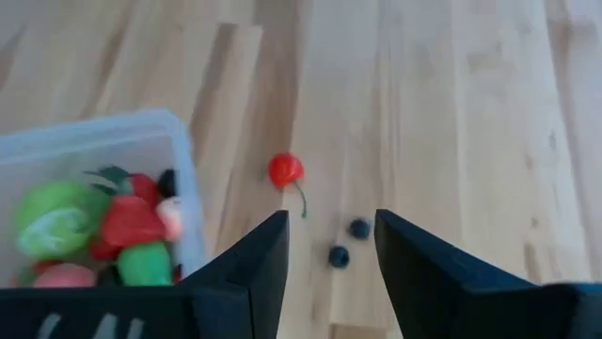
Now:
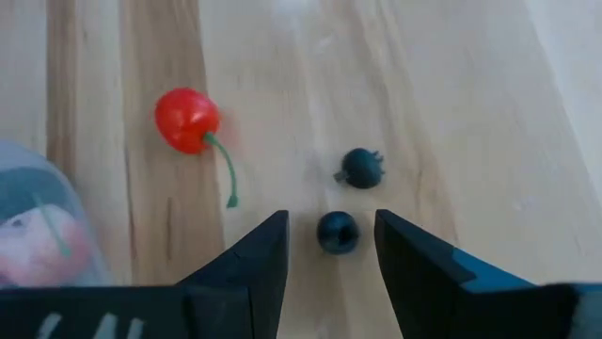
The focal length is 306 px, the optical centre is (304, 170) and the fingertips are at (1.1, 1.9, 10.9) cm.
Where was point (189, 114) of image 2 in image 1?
[290, 168]
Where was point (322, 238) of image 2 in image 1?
[331, 257]
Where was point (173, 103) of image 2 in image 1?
[283, 160]
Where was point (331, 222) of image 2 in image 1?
[338, 251]
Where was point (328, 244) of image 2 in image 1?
[335, 261]
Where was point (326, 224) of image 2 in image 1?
[335, 251]
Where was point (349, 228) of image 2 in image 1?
[347, 256]
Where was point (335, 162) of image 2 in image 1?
[347, 221]
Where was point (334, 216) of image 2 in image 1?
[340, 248]
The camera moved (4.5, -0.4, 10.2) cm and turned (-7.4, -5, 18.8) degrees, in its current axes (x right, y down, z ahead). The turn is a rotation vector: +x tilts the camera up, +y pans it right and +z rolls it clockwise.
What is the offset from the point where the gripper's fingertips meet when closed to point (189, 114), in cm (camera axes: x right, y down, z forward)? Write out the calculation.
Same point in image 1: (290, 168)
Lens distortion: small
Without the rotation = (290, 168) rotated by (7.4, 5, -18.8) degrees = (310, 129)
Disparity in x = 310 - 189 = 121 px
Pixels from centre = 310 - 304 = 6 px
Depth = (focal length * move right - pixels from centre * move ahead) / disparity = (306 * 4.5 - 6 * 10.2) / 121 = (1377 - 61.2) / 121 = 1315.8 / 121 = 10.9 cm
Right of the camera = (x - centre x) * depth / focal length = (189 - 304) * 10.9 / 306 = -4.1 cm
Down from the camera = (y - centre y) * depth / focal length = (114 - 170) * 10.9 / 306 = -2.0 cm
From the fingertips = (right, down, depth) - fingertips = (-4.1, -2.0, 10.9) - (1.1, 1.9, 10.9) = (-5.2, -3.9, 0.0) cm
If I closed now, would that point be between the fingertips? no
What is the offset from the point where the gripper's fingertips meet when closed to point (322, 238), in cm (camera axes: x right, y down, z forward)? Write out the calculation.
Same point in image 1: (331, 257)
Lens distortion: small
Without the rotation = (331, 257) rotated by (7.4, 5, -18.8) degrees = (377, 200)
Disparity in x = 377 - 322 = 55 px
Pixels from centre = 377 - 304 = 73 px
Depth = (focal length * move right - pixels from centre * move ahead) / disparity = (306 * 4.5 - 73 * 10.2) / 55 = (1377 - 744.6) / 55 = 632.4 / 55 = 11.5 cm
Right of the camera = (x - centre x) * depth / focal length = (322 - 304) * 11.5 / 306 = 0.7 cm
Down from the camera = (y - centre y) * depth / focal length = (238 - 170) * 11.5 / 306 = 2.6 cm
From the fingertips = (right, down, depth) - fingertips = (0.7, 2.6, 11.5) - (1.1, 1.9, 10.9) = (-0.4, 0.7, 0.6) cm
If I closed now, would that point be between the fingertips? yes
